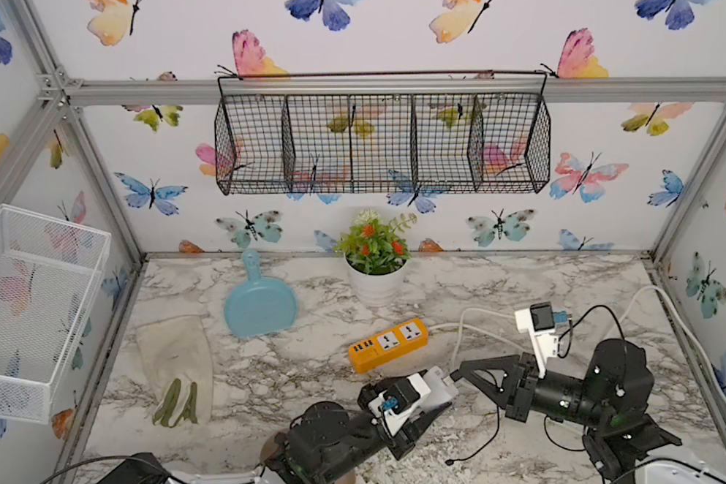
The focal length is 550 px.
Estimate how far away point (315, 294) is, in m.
1.17
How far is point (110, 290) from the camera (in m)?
1.18
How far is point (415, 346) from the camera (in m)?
1.06
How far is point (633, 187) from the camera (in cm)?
113.8
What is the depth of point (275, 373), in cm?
104.0
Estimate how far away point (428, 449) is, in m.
0.94
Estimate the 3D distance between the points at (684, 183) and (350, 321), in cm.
73.7
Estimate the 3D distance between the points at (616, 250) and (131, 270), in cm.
111.3
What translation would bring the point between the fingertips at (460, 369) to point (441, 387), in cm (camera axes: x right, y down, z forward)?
-2.6, 2.5, 0.0
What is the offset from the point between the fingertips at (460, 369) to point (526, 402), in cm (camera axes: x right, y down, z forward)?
7.1, 3.3, -7.0
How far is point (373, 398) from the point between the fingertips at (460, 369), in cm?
12.6
